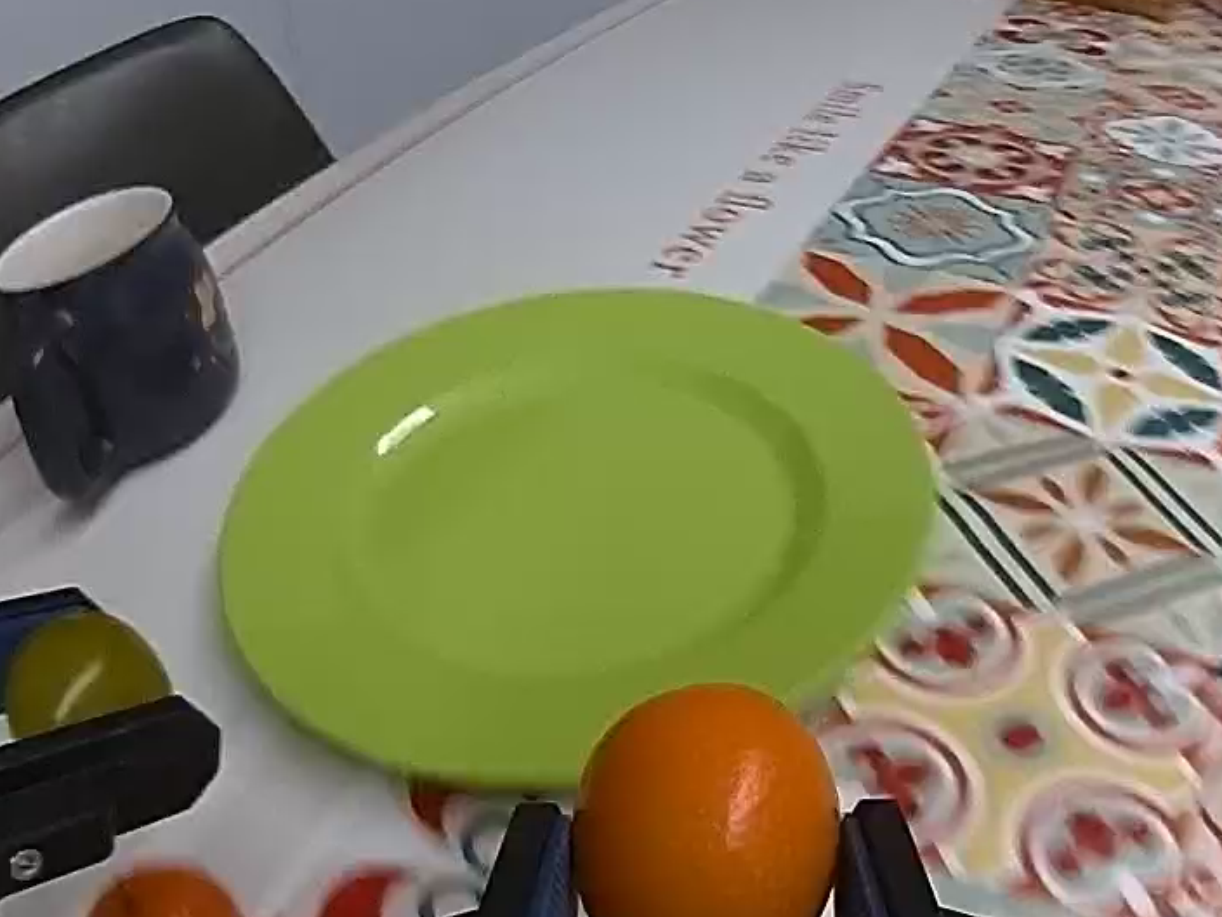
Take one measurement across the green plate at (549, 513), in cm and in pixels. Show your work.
Actual span ≈ 21.4 cm
Opposite edges: (242, 649), (903, 409)
Apparent span = √((903 - 242)² + (649 - 409)²) = 703 px
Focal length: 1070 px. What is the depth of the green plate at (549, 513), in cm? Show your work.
Depth = focal length × actual span / apparent span = 1070 × 21.4 / 703 = 32.6 cm
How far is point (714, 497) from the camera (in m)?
0.335
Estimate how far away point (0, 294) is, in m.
0.319
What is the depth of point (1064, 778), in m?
0.260
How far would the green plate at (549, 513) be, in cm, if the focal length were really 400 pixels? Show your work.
Depth = focal length × actual span / apparent span = 400 × 21.4 / 703 = 12.2 cm
